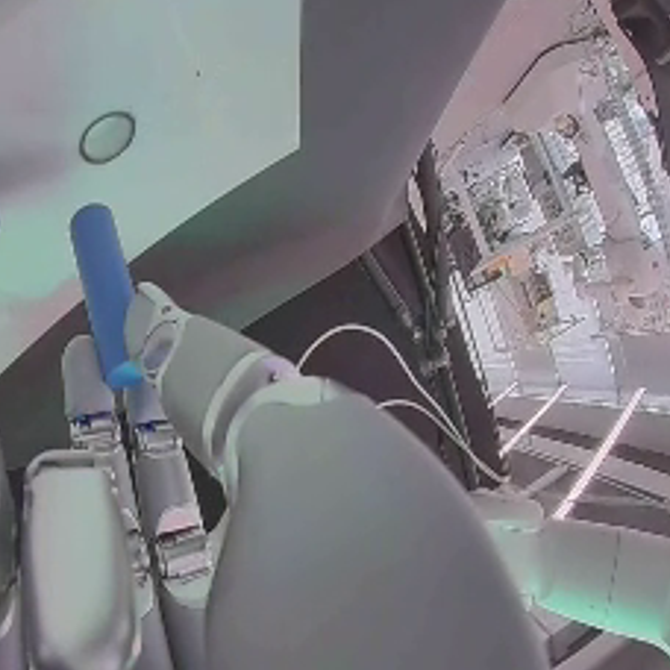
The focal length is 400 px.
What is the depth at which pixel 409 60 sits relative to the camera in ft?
0.737

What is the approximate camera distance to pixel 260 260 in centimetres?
39.4

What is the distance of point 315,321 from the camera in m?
0.695

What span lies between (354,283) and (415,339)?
0.134 m

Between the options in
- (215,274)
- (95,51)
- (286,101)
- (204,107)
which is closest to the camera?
(95,51)

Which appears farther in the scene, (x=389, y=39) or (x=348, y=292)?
(x=348, y=292)

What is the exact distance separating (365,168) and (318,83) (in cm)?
14.8

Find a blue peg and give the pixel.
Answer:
(107, 271)

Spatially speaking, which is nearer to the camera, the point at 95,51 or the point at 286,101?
the point at 95,51

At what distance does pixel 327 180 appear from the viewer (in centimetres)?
32.1

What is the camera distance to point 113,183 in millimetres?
155

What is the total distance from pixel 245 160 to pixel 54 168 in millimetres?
113

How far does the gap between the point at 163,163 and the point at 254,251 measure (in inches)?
7.45

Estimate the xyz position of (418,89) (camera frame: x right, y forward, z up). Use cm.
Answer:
(5.9, 26.0, 13.4)

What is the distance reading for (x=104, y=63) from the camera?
10.6cm

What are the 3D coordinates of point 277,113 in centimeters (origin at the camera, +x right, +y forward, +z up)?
(-2.6, 20.0, 9.3)

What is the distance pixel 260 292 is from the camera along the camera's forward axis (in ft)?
1.648

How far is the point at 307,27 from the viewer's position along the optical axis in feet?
0.520
